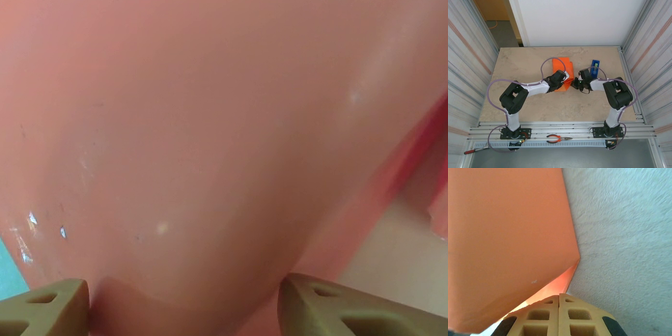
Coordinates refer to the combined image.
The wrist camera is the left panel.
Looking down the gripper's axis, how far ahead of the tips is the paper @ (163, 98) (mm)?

Roughly 19 millimetres

